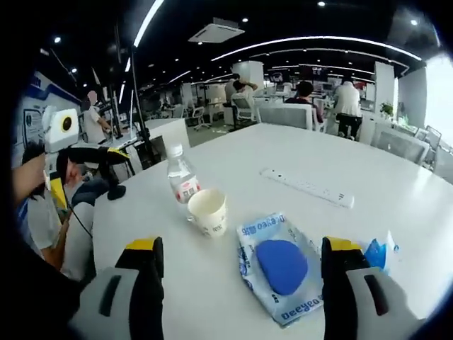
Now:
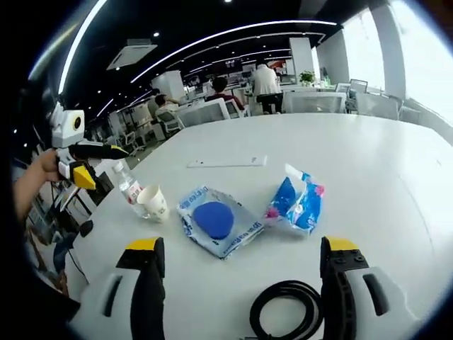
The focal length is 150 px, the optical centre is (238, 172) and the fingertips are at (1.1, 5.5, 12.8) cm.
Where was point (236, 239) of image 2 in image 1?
[304, 306]
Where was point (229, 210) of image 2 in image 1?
[304, 261]
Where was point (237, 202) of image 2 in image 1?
[317, 253]
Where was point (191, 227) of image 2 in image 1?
[249, 264]
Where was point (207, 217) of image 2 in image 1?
[274, 259]
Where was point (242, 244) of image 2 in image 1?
[309, 314]
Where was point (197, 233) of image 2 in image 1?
[254, 276]
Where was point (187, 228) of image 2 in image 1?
[243, 264]
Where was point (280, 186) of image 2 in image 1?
[367, 249]
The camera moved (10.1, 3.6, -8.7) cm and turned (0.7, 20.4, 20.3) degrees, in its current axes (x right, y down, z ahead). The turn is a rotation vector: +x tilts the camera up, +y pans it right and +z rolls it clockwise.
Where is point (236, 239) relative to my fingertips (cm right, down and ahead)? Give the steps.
In image 1: (304, 306)
Lens distortion: too large to triangulate
Depth ≈ 25.3 cm
Right of the camera ≈ -0.3 cm
Down from the camera ≈ 12.2 cm
Offset = (right, down, depth) - fingertips = (-0.3, 12.2, 25.3) - (1.1, 5.5, 12.8) = (-1.4, 6.7, 12.5) cm
Between the fingers? no
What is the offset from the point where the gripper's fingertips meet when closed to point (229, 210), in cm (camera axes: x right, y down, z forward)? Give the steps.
In image 1: (304, 261)
Lens distortion: too large to triangulate
Depth ≈ 32.4 cm
Right of the camera ≈ -2.0 cm
Down from the camera ≈ 8.4 cm
Offset = (right, down, depth) - fingertips = (-2.0, 8.4, 32.4) - (1.1, 5.5, 12.8) = (-3.1, 2.9, 19.6) cm
Between the fingers? no
